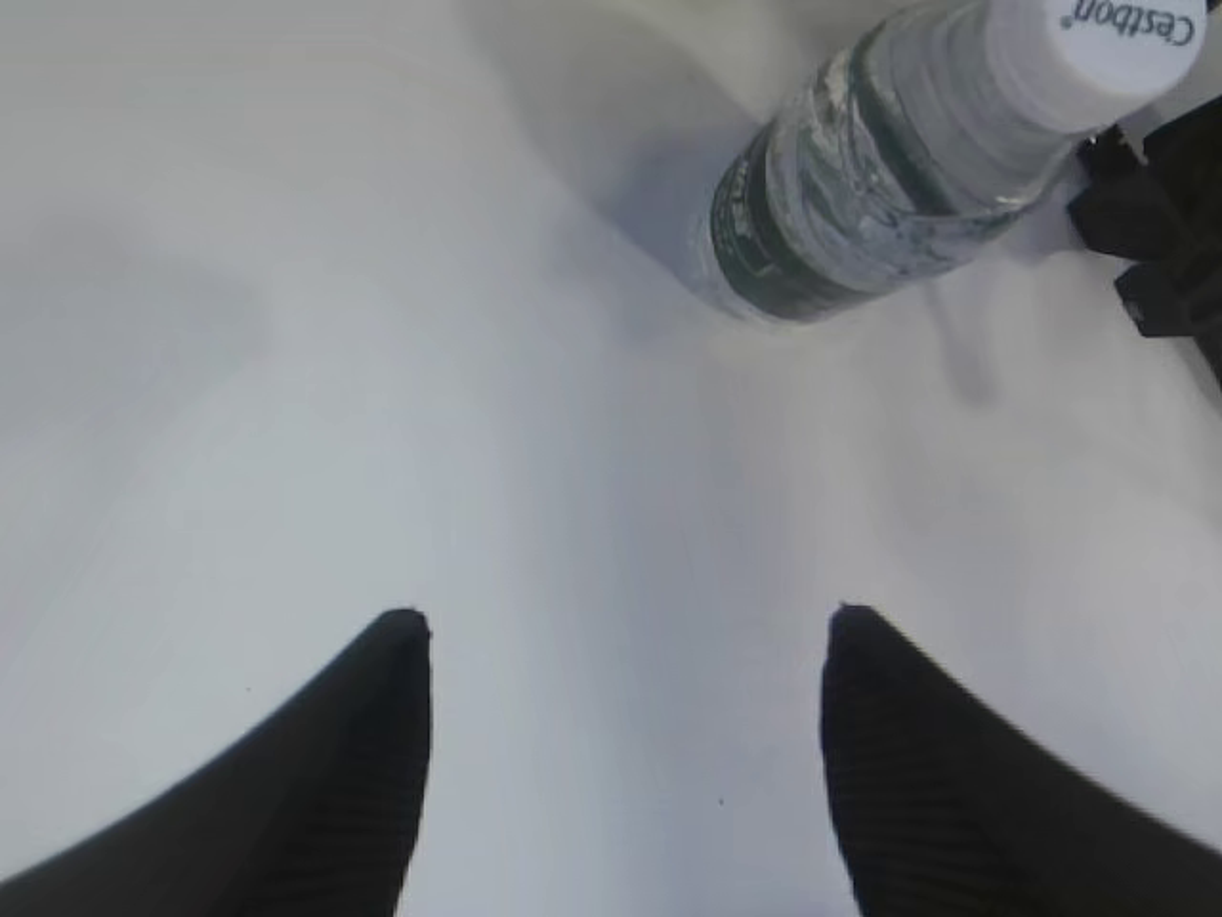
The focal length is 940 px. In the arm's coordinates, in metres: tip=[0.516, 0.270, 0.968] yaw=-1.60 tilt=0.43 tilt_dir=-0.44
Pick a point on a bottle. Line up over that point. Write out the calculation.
Bottle: pixel (936, 128)
Going straight down, the gripper lands at: (518, 536)
Offset right in the image: about 0.068 m
Offset up in the image: about 0.090 m
Image right, in the arm's axes = (cos(yaw), sin(yaw)) = (cos(-1.60), sin(-1.60)) = (-0.029, -1.000)
Image up, in the arm's axes = (-sin(yaw), cos(yaw)) = (1.000, -0.029)
Move = offset right * image right + offset up * image up = 0.068 * (-0.029, -1.000) + 0.090 * (1.000, -0.029) = (0.088, -0.071) m
New position = tip + move = (0.516, 0.270) + (0.088, -0.071) = (0.604, 0.199) m
Length of the move = sqrt(0.088^2 + (-0.071)^2) = 0.113 m
Lined up already (within 0.02 m)? 0.113 >= 0.02, so no
